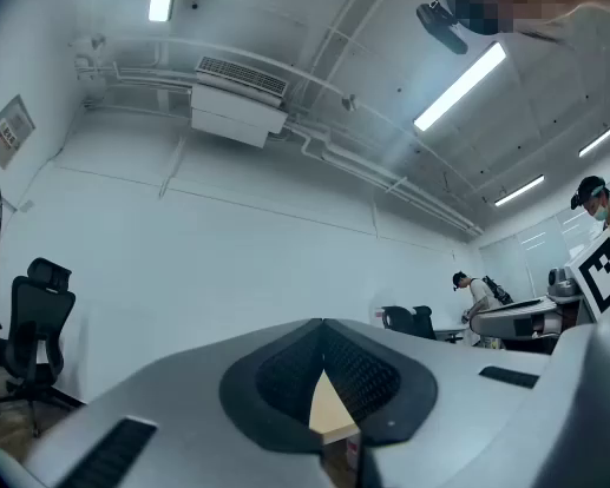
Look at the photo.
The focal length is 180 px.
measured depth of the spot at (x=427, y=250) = 9.5 feet
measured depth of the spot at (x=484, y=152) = 7.9 feet
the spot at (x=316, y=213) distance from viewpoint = 7.1 feet
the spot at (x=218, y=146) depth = 6.4 feet
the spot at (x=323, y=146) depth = 6.3 feet
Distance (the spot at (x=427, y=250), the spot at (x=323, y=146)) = 8.7 feet
